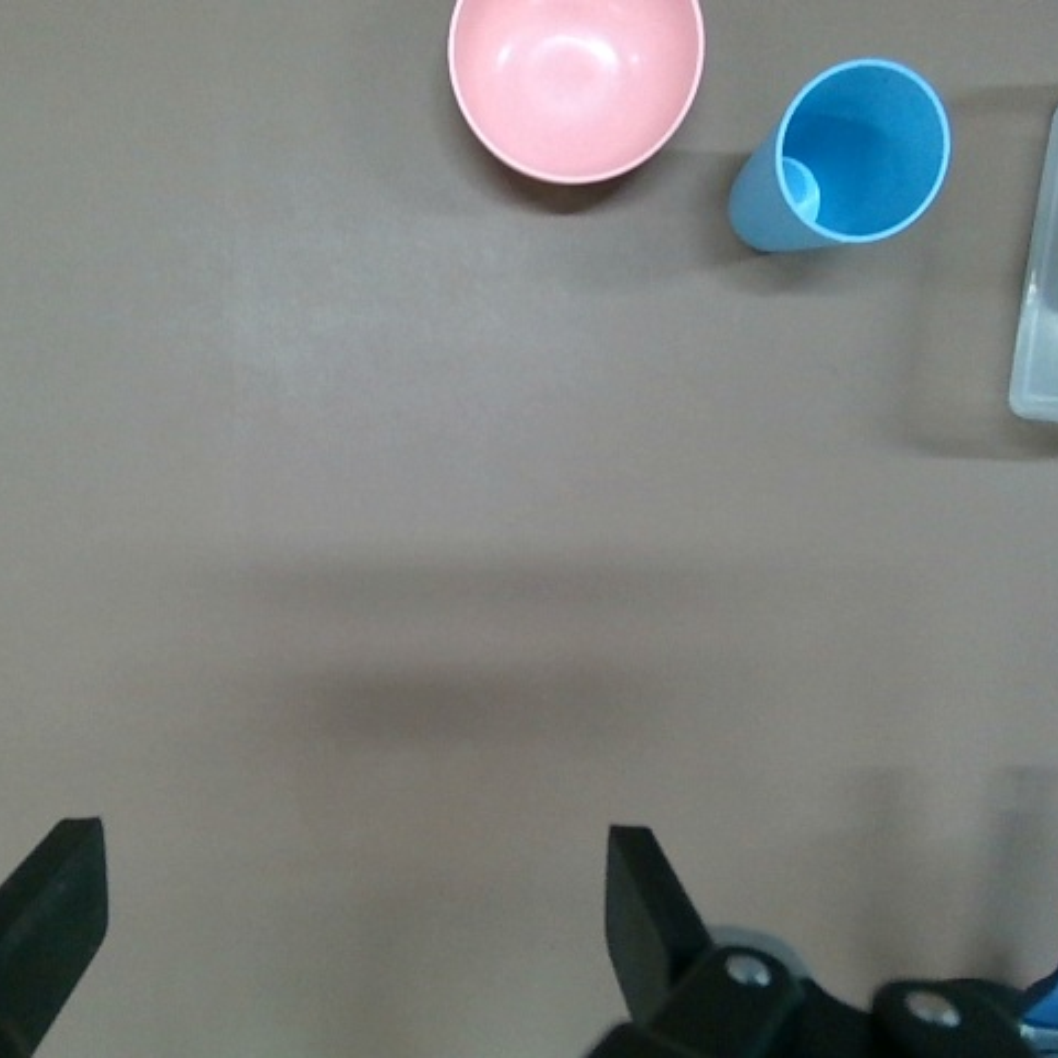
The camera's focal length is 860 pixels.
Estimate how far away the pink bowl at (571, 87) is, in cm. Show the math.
Physical span ~ 12.7 cm
Opposite edges: (455, 92), (695, 92)
Span in pixels = 695 - 455 = 240 px
Distance from the camera = focal length * physical span / span in pixels = 860 * 12.7 / 240 = 45.5 cm
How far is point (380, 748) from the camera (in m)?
0.558
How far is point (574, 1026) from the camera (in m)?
0.588
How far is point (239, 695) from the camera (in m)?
0.554
